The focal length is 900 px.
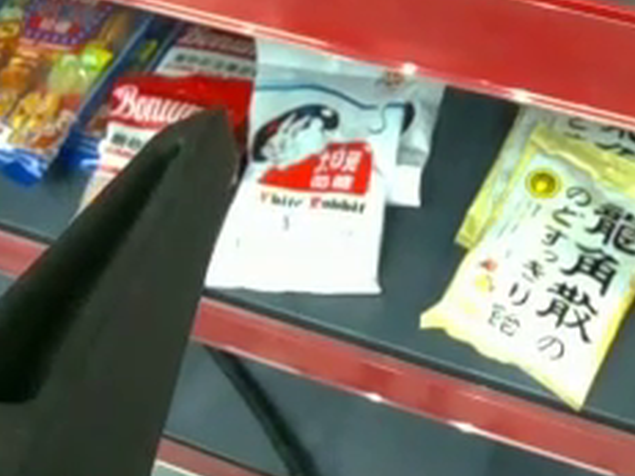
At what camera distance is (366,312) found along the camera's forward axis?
2.235 ft

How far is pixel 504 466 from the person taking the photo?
996 millimetres

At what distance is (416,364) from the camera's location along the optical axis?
65.7 cm

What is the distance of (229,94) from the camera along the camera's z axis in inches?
29.93

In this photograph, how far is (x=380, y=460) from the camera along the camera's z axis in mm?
1037

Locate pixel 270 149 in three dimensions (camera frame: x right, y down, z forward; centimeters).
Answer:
(-3.4, -6.9, 71.9)

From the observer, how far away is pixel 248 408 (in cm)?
109.3

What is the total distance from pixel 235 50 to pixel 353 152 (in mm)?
186

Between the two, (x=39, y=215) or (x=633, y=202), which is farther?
(x=39, y=215)

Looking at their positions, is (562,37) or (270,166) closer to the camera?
(562,37)

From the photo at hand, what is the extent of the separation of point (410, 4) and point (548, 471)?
31.50 inches

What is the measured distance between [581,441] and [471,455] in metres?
0.406

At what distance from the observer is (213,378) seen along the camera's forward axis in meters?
1.126

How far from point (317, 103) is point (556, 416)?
0.994 ft

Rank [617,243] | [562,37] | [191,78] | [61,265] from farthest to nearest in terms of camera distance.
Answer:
[191,78]
[617,243]
[562,37]
[61,265]

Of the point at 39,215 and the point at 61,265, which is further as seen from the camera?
the point at 39,215

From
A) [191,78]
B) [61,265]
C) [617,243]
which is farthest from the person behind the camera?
[191,78]

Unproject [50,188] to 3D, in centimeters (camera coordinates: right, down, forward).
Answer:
(-21.2, -4.3, 79.6)

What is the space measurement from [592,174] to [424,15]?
0.413m

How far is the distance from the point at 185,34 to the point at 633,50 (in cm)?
63.8

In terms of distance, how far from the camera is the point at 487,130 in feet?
2.404

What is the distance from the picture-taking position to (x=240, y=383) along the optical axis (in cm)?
109.9

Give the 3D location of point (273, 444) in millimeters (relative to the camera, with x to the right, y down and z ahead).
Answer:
(-44, 231, 1067)
